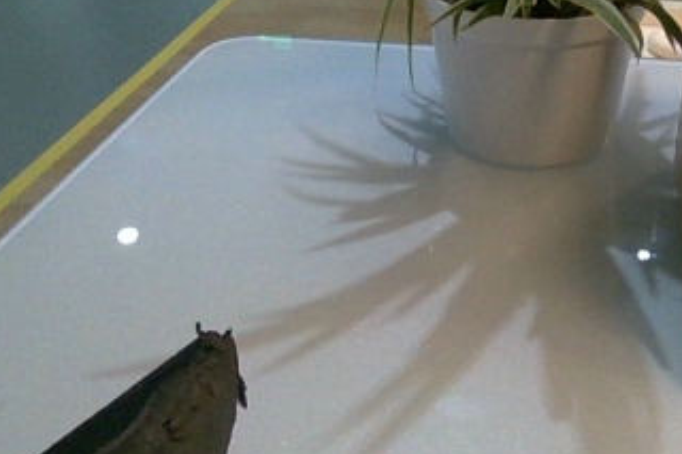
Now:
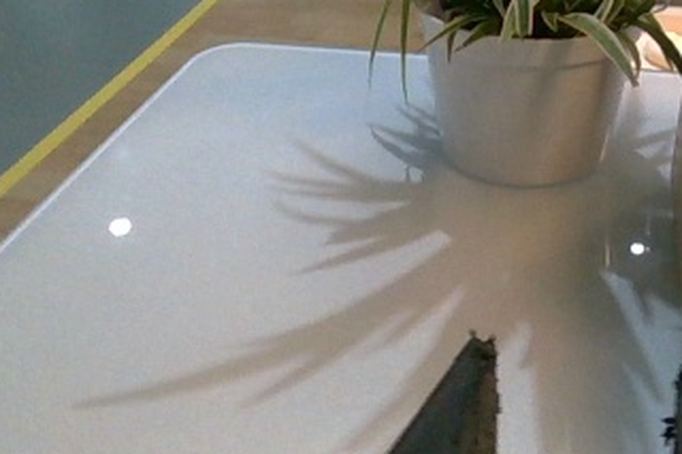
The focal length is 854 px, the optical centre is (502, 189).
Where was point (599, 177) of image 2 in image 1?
[604, 159]
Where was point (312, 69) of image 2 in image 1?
[319, 60]
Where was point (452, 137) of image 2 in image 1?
[459, 119]
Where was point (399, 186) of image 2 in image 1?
[406, 169]
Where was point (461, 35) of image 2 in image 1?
[466, 15]
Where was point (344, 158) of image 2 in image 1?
[351, 144]
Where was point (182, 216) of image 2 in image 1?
[192, 199]
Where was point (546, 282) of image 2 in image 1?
[552, 258]
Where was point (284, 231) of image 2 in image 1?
[293, 212]
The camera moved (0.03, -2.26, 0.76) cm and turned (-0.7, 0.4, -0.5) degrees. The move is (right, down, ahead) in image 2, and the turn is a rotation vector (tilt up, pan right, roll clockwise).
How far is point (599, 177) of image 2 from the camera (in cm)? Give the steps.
Match in image 1: (604, 159)
Lens distortion: small
With the camera's turn undone = (604, 159) rotated by (0.7, -0.4, 0.5) degrees = (598, 149)
Shift in y = 149 - 177 = -28 px
Pixels from centre = 149 - 189 = -40 px
Depth = (focal length * move down - pixels from centre * move ahead) / shift = (854 * (-2.26) - (-40) * 0.76) / (-28) = (-1930.04 - (-30.4)) / (-28) = -1899.64 / (-28) = 67.8 cm
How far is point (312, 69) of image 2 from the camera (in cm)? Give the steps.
Match in image 1: (319, 60)
Lens distortion: small
With the camera's turn undone = (319, 60) rotated by (0.7, -0.4, 0.5) degrees = (314, 47)
Shift in y = 47 - 69 = -22 px
Pixels from centre = 47 - 189 = -142 px
Depth = (focal length * move down - pixels from centre * move ahead) / shift = (854 * (-2.26) - (-142) * 0.76) / (-22) = (-1930.04 - (-107.92)) / (-22) = -1822.12 / (-22) = 82.8 cm
